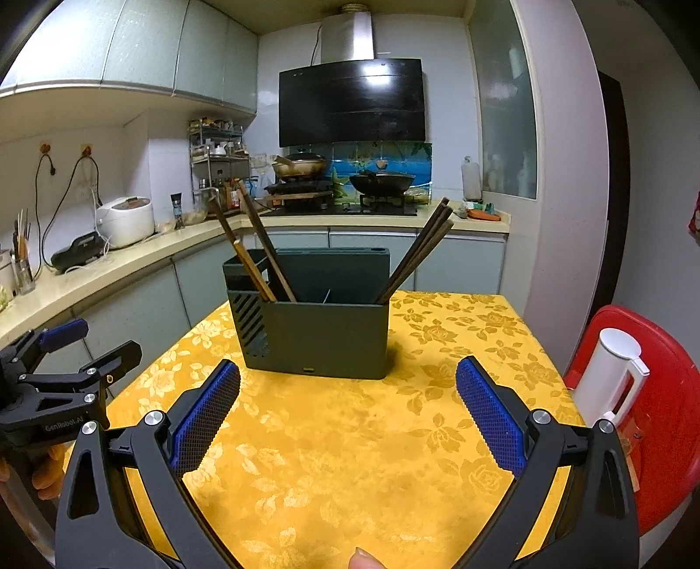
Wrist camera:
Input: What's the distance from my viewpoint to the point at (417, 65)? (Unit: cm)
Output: The depth is 106.9 centimetres.
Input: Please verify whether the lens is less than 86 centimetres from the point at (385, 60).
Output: no
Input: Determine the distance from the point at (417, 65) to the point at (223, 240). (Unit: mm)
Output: I get 1369 millimetres.
